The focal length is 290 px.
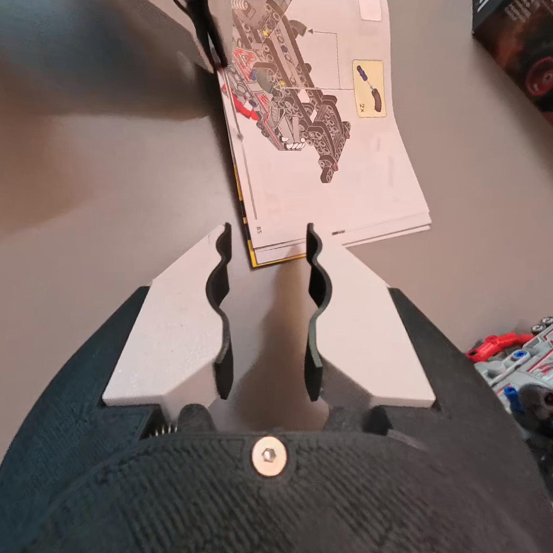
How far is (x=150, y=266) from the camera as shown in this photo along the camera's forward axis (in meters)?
0.150

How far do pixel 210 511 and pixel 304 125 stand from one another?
0.187 meters

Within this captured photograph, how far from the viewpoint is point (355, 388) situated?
6.8 centimetres

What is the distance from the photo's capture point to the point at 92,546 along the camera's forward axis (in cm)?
4.3

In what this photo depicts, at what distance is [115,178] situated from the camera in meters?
0.151

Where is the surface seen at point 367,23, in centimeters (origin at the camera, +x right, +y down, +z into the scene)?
(6.0, -16.9, 18.2)

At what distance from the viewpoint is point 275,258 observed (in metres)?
0.168

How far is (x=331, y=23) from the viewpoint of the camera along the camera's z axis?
0.174m

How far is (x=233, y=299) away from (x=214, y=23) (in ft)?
0.441

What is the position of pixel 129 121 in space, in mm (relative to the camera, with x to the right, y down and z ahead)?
(-84, -89, 156)

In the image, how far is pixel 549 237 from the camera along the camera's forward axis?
0.226m

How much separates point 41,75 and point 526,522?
0.796 feet

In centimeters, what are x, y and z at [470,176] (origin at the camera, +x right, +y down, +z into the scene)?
(14.3, -7.6, 21.5)

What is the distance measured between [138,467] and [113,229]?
0.421ft

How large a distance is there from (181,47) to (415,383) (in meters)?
0.171

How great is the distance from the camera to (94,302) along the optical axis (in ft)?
0.464

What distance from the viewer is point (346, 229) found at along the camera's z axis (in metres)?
0.183
